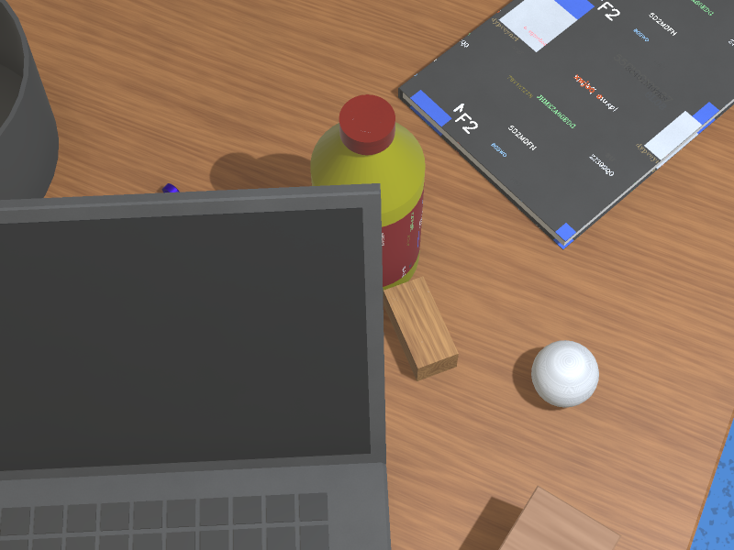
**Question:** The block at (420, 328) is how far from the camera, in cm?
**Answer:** about 80.2 centimetres

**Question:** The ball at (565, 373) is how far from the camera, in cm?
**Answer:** about 77.1 centimetres

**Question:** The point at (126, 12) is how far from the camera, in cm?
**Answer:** about 93.1 centimetres

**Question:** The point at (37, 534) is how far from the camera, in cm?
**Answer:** about 75.8 centimetres

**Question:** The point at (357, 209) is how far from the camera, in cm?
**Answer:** about 64.3 centimetres

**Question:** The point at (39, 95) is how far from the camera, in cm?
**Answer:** about 82.8 centimetres

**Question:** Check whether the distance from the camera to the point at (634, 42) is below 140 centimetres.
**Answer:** yes

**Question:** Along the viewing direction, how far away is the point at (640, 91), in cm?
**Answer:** about 88.5 centimetres

